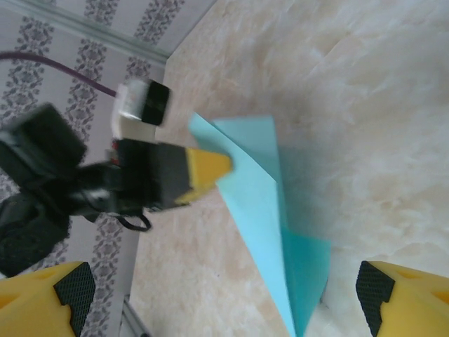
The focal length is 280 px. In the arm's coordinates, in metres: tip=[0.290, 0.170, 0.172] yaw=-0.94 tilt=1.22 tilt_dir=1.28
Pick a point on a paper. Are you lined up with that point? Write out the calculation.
Paper: pixel (257, 194)
Spot straight below the gripper: (446, 278)
Offset right in the image ≈ -0.089 m
Offset up in the image ≈ 0.068 m
Image right, in the arm's axes = (cos(yaw), sin(yaw)) = (cos(-0.94), sin(-0.94)) = (0.590, -0.808)
Image up, in the arm's axes = (-sin(yaw), cos(yaw)) = (0.808, 0.590)
Move = offset right × image right + offset up × image up = -0.089 × (0.590, -0.808) + 0.068 × (0.808, 0.590) = (0.002, 0.112) m
Goal = tip + move = (0.290, 0.170) + (0.002, 0.112) = (0.292, 0.282) m
Length of the move = √(0.002² + 0.112²) = 0.112 m
Lined up (within 0.02 m)? 0.112 ≥ 0.02, so no
